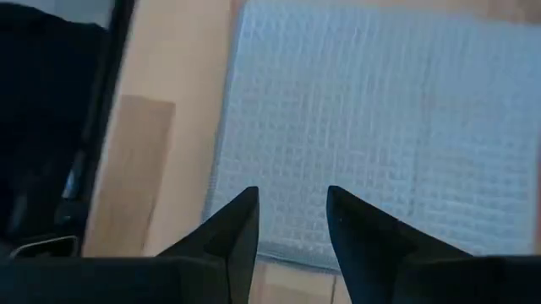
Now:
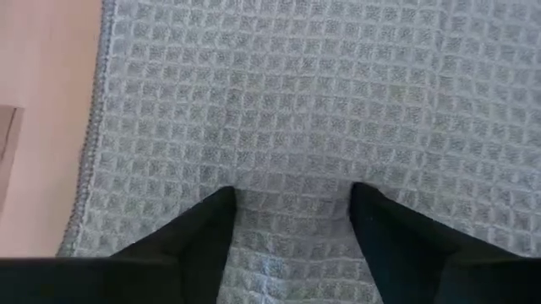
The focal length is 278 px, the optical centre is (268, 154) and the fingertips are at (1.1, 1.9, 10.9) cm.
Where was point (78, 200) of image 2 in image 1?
[213, 174]
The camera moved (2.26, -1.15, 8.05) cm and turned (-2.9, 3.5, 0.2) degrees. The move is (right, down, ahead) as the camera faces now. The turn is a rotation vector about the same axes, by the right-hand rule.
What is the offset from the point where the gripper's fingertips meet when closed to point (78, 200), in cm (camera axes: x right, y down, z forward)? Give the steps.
In image 1: (213, 174)
Lens distortion: small
Corrected for the turn = (213, 174) rotated by (2.9, -3.5, -0.2) degrees = (195, 160)
Parallax in x = 195 − 78 = 117 px
Pixels from centre = 195 − 268 = -73 px
Depth = (focal length × move right − pixels from centre × move ahead) / parallax = (278 × 2.26 − (-73) × 8.05) / 117 = (628.28 − (-587.65)) / 117 = 1215.93 / 117 = 10.4 cm
Right of the camera = (x − centre x) × depth / focal length = (78 − 268) × 10.4 / 278 = -7.1 cm
Down from the camera = (y − centre y) × depth / focal length = (200 − 154) × 10.4 / 278 = 1.7 cm
From the fingertips = (right, down, depth) − fingertips = (-7.1, 1.7, 10.4) − (1.1, 1.9, 10.9) = (-8.2, -0.2, -0.5) cm
Between the fingers? no
